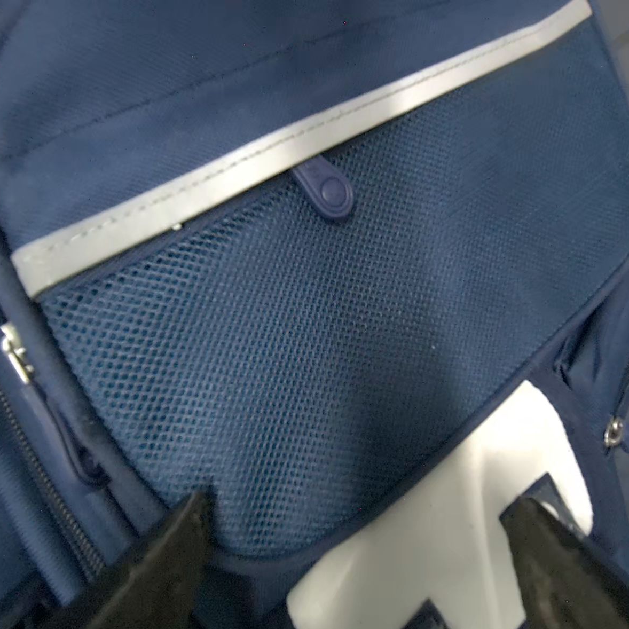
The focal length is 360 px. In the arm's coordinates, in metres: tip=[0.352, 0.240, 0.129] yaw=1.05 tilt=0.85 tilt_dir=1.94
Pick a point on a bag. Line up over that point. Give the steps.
Bag: pixel (273, 232)
Where the gripper would land: (333, 504)
Offset right in the picture ≈ -0.021 m
Offset up in the picture ≈ 0.072 m
Picture right, in the arm's axes = (cos(yaw), sin(yaw)) = (cos(1.05), sin(1.05)) = (0.498, 0.867)
Picture up, in the arm's axes = (-sin(yaw), cos(yaw)) = (-0.867, 0.498)
Move = offset right * picture right + offset up * picture up = -0.021 * (0.498, 0.867) + 0.072 * (-0.867, 0.498) = (-0.073, 0.018) m
Goal = tip + move = (0.352, 0.240) + (-0.073, 0.018) = (0.279, 0.258) m
Length of the move = sqrt((-0.073)^2 + 0.018^2) = 0.075 m
Lined up before the move (within 0.02 m)? 0.075 >= 0.02, so no
